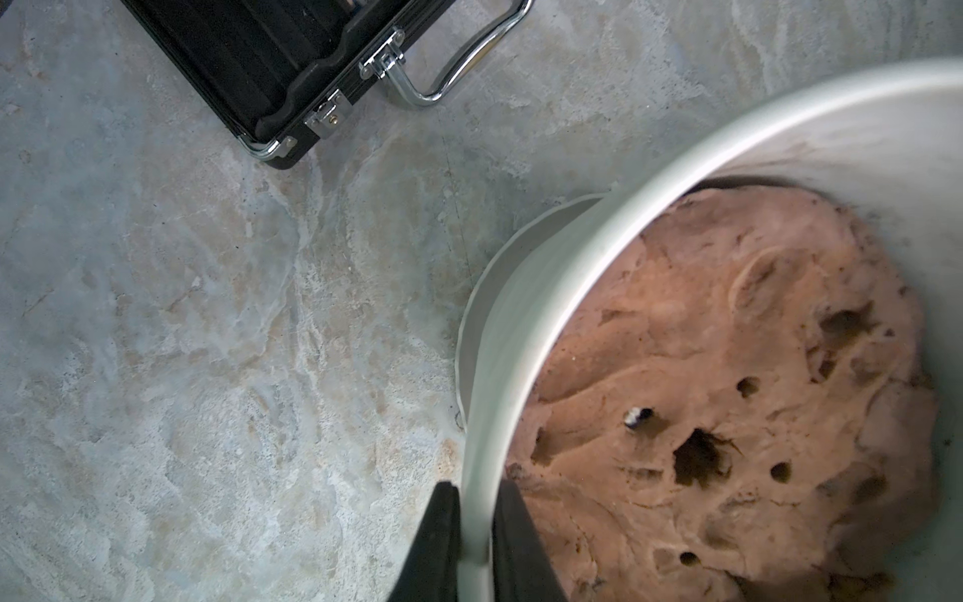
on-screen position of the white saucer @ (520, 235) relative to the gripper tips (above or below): above
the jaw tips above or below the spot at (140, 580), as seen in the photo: above
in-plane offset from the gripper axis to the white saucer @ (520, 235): 3 cm to the right / 2 cm up
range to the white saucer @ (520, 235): 23 cm
